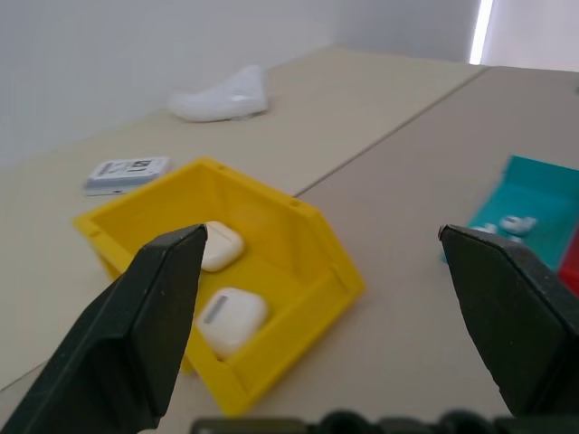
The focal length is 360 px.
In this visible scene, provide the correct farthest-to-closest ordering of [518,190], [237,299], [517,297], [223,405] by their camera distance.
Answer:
1. [518,190]
2. [237,299]
3. [223,405]
4. [517,297]

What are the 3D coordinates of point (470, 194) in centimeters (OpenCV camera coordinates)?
(18.1, -2.4, 35.6)

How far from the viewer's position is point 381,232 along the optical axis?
317mm

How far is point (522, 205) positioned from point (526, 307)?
1.033 ft

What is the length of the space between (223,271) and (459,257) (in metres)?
0.224

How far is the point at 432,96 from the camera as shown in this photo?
1.938ft

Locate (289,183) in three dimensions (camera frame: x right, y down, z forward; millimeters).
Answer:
(-1, -39, 398)

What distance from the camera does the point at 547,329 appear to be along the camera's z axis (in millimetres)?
62

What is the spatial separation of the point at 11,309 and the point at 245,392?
0.698ft

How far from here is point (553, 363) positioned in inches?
2.43

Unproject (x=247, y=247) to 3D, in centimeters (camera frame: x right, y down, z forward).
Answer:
(-3.6, 2.5, 30.8)

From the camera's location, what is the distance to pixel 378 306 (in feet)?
0.824

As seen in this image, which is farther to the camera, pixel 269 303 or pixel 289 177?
pixel 289 177

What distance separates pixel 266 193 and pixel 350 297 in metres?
0.091

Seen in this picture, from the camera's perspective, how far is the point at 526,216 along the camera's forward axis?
1.035ft

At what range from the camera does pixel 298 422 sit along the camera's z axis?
0.168ft

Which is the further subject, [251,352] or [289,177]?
[289,177]

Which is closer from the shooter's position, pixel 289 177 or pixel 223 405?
pixel 223 405

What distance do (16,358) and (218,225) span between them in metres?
0.168

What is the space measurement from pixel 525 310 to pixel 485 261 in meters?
0.015

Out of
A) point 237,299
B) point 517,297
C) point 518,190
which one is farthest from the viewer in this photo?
point 518,190

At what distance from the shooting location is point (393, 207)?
0.348m

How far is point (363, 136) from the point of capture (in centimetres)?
48.2
